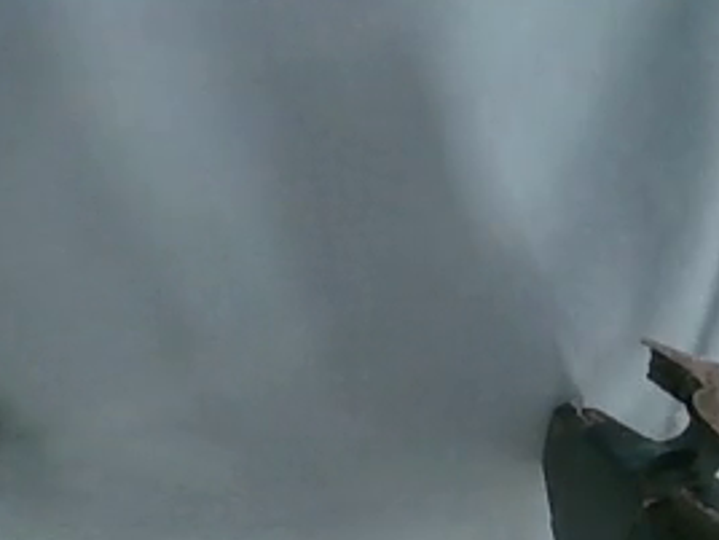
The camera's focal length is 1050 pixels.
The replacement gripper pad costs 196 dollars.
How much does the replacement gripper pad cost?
196 dollars
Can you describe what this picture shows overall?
Most of the view is filled by a softly folded, grey-blue surface that looks like cloth. A dark, jagged object, probably part of the gripper, pokes in at the lower right corner.
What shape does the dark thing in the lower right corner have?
It has an irregular, jagged outline with a curved notch between two raised parts.
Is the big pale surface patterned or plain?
It looks plain, with only soft lighter and darker bands across it.
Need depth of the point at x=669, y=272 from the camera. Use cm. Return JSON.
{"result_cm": 15.6}
